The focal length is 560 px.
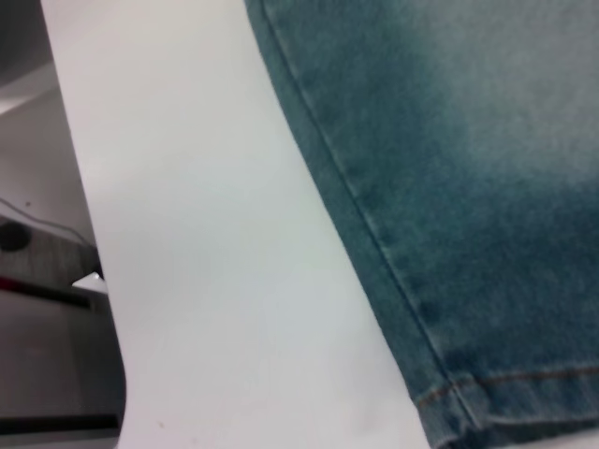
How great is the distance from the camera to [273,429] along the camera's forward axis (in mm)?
234

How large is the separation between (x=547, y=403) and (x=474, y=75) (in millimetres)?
134

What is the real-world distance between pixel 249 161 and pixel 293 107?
34 mm

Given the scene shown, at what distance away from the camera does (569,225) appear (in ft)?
0.703

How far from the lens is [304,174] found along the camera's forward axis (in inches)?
10.30

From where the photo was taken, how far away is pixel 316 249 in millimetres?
249

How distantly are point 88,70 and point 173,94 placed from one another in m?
0.065

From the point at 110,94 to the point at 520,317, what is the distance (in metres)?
0.242

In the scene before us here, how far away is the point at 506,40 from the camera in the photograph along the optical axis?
0.794ft

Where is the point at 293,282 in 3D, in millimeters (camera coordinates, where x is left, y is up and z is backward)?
(5, -25, -249)

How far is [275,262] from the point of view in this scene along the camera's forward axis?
0.255 m

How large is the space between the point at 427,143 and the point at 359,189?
1.36 inches

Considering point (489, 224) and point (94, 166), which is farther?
point (94, 166)

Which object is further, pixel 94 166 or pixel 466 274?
pixel 94 166

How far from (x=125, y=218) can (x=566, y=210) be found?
0.205 metres

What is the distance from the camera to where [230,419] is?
24.2cm

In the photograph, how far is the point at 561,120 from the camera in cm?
22.5

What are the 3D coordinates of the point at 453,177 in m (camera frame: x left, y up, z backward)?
(-0.061, 0.020, -0.235)

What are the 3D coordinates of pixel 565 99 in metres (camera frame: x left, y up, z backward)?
(-0.103, 0.050, -0.227)

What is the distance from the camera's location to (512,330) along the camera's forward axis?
0.211m
